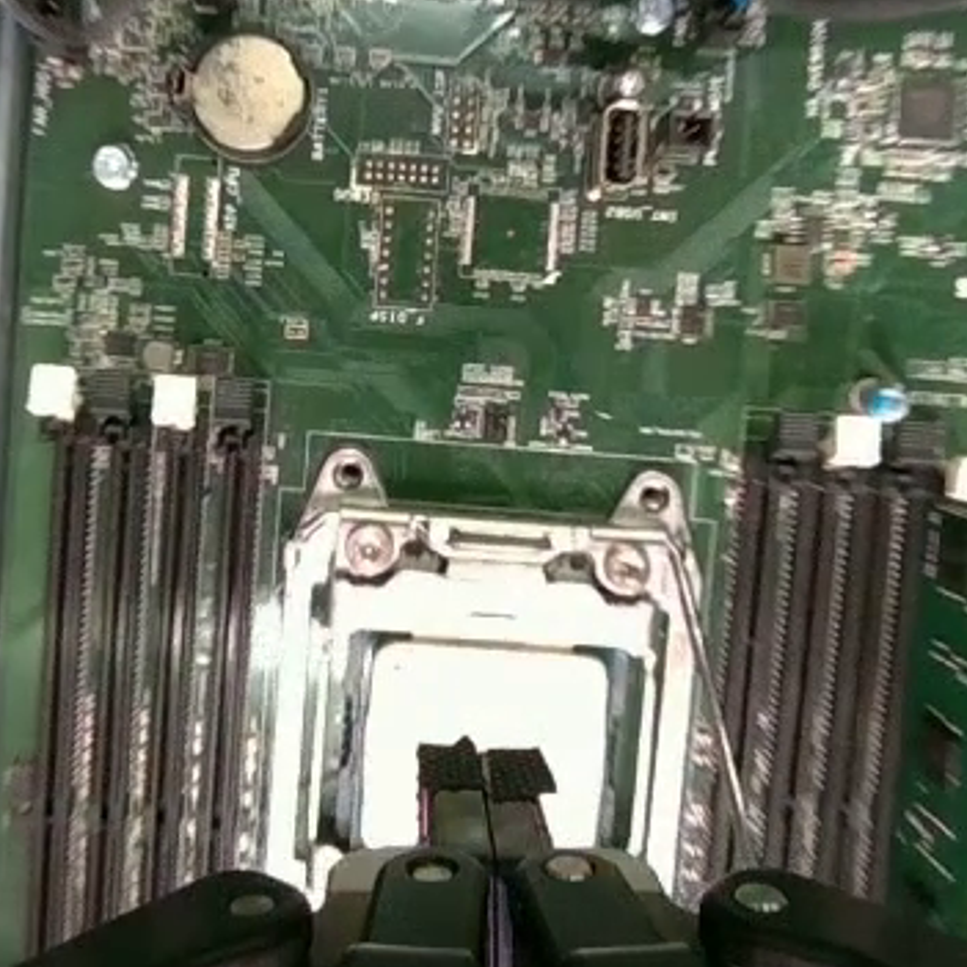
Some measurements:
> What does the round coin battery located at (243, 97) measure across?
2 centimetres
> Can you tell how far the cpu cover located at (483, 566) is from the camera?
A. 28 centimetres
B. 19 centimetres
B
